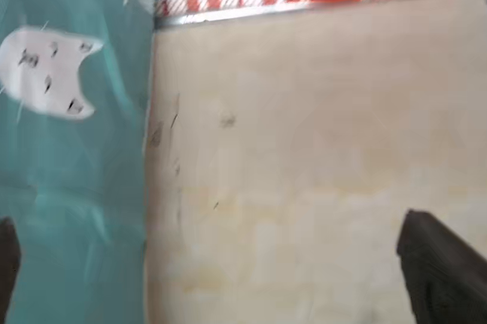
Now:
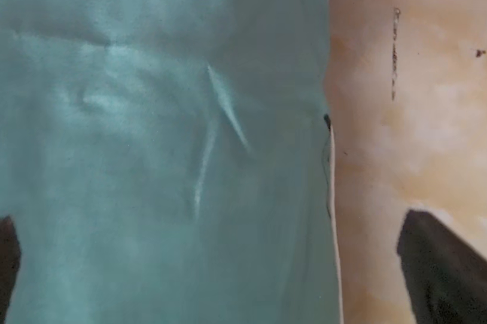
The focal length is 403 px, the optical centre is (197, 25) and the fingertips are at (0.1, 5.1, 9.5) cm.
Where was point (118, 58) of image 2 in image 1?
[42, 200]
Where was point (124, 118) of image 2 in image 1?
[45, 232]
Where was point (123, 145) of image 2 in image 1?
[45, 246]
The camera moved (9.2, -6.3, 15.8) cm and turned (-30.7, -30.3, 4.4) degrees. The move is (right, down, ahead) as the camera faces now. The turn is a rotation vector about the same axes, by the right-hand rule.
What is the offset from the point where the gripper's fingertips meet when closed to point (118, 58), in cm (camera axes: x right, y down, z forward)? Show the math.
In image 1: (42, 200)
Lens distortion: small
Without the rotation = (42, 200) rotated by (30.7, 30.3, -4.4) degrees = (275, -31)
Shift in x = 275 - 118 = 157 px
Pixels from centre = 275 - 197 = 78 px
Depth = (focal length * move right - pixels from centre * move ahead) / shift = (403 * 9.2 - 78 * 15.8) / 157 = (3707.6 - 1232.4) / 157 = 2475.2 / 157 = 15.8 cm
Right of the camera = (x - centre x) * depth / focal length = (118 - 197) * 15.8 / 403 = -3.1 cm
Down from the camera = (y - centre y) * depth / focal length = (58 - 25) * 15.8 / 403 = 1.3 cm
From the fingertips = (right, down, depth) - fingertips = (-3.1, 1.3, 15.8) - (0.1, 5.1, 9.5) = (-3.2, -3.8, 6.3) cm
If I closed now, would that point be between the fingertips? no
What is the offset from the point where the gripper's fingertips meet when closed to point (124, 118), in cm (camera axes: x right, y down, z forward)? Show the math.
In image 1: (45, 232)
Lens distortion: small
Without the rotation = (45, 232) rotated by (30.7, 30.3, -4.4) degrees = (280, -6)
Shift in x = 280 - 124 = 156 px
Pixels from centre = 280 - 197 = 83 px
Depth = (focal length * move right - pixels from centre * move ahead) / shift = (403 * 9.2 - 83 * 15.8) / 156 = (3707.6 - 1311.4) / 156 = 2396.2 / 156 = 15.4 cm
Right of the camera: about -2.8 cm
Down from the camera: about 3.3 cm
From the fingertips = (right, down, depth) - fingertips = (-2.8, 3.3, 15.4) - (0.1, 5.1, 9.5) = (-2.9, -1.8, 5.9) cm
If I closed now, would that point be between the fingertips? no
